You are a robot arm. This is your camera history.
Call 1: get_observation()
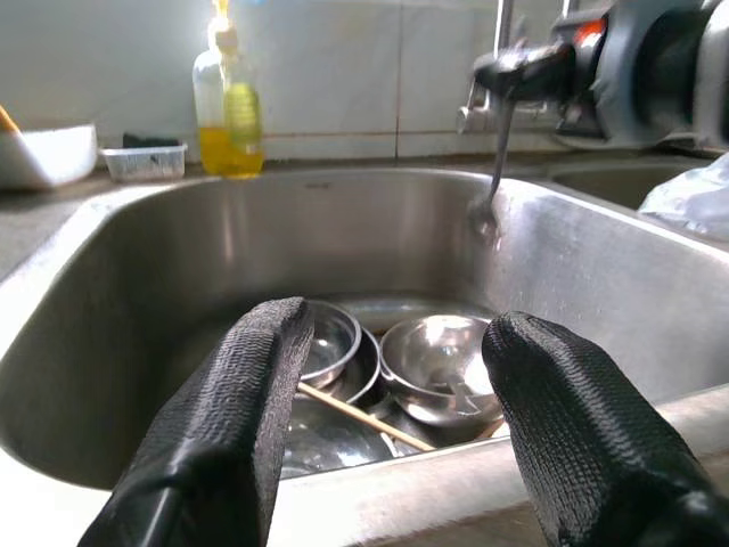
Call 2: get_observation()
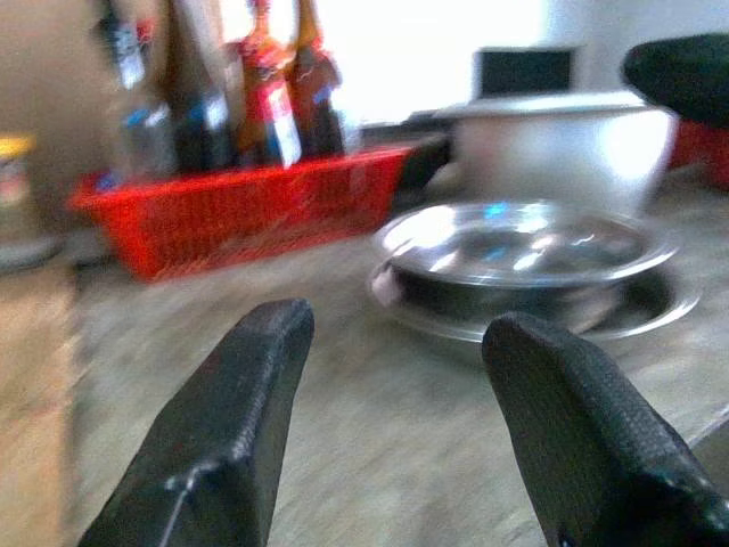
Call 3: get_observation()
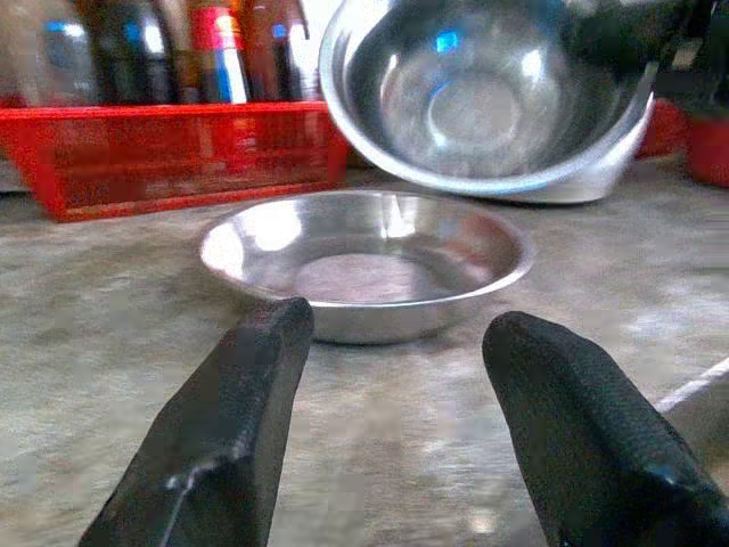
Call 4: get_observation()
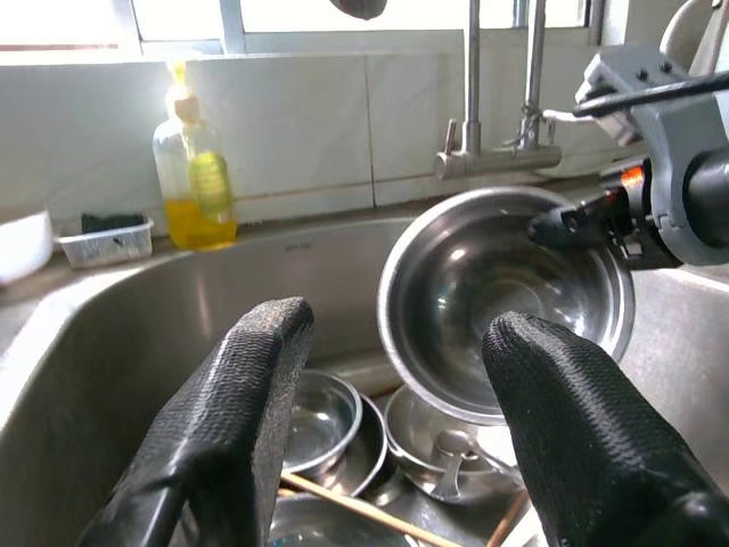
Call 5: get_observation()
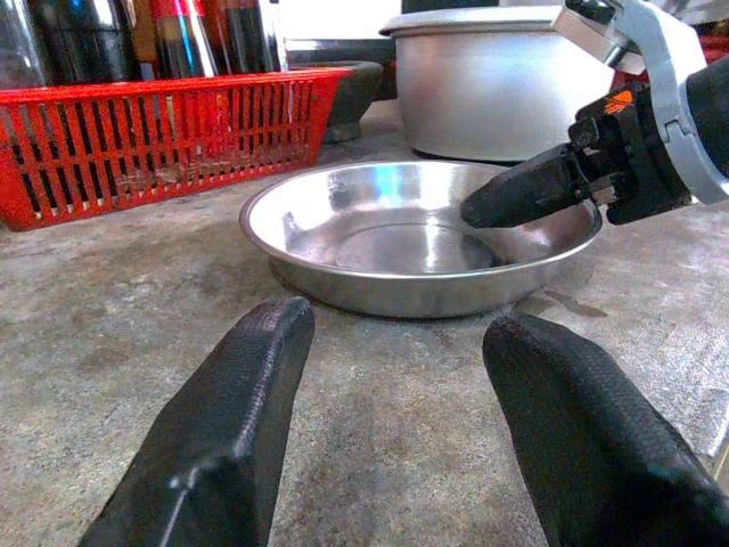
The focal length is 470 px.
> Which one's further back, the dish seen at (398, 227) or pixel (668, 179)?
the dish seen at (398, 227)
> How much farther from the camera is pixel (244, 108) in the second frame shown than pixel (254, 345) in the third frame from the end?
0.373 m
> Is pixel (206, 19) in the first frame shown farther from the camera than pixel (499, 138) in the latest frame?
yep
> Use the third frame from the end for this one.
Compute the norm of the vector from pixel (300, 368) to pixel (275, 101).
roughly 0.395 m
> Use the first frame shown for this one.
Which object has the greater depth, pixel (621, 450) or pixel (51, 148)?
pixel (51, 148)
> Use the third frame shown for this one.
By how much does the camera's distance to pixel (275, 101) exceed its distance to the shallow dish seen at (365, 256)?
roughly 0.143 m
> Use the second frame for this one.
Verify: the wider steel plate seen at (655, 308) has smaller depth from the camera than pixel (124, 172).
yep
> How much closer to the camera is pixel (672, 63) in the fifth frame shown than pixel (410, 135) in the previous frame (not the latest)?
0.441 m
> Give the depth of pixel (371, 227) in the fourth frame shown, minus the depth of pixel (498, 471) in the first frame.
0.435 m
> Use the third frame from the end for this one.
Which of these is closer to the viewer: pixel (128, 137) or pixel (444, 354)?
pixel (444, 354)
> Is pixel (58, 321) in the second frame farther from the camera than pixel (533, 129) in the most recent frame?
nope
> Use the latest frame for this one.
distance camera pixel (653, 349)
roughly 0.173 m
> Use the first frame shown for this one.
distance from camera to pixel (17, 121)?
roughly 0.514 m
